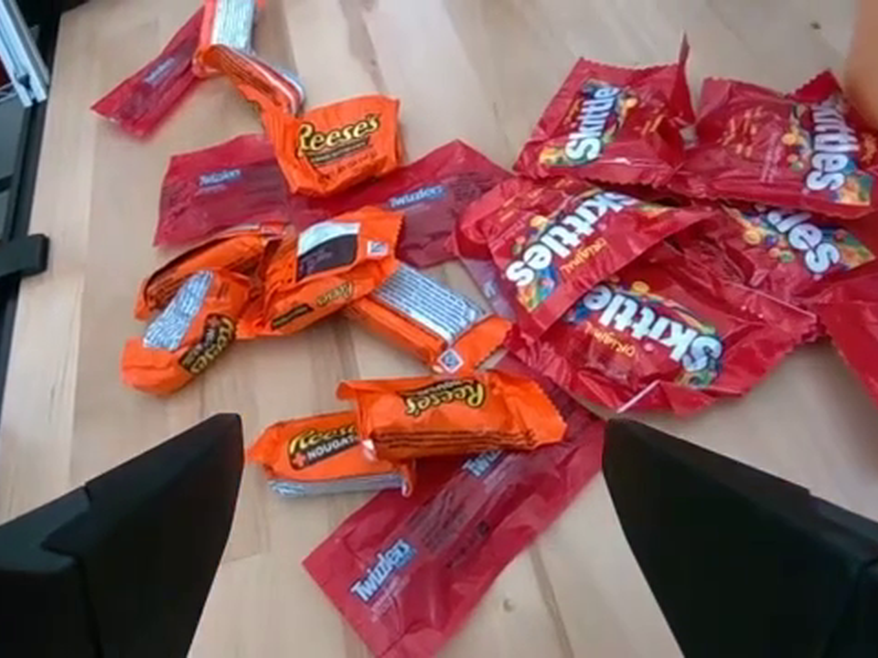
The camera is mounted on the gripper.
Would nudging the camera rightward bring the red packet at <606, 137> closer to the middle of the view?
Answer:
yes
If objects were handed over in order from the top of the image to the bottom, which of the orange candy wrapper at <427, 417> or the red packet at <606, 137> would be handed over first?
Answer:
the red packet
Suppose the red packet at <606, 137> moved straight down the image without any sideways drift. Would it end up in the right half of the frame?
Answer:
yes
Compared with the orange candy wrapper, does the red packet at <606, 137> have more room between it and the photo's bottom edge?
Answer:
yes
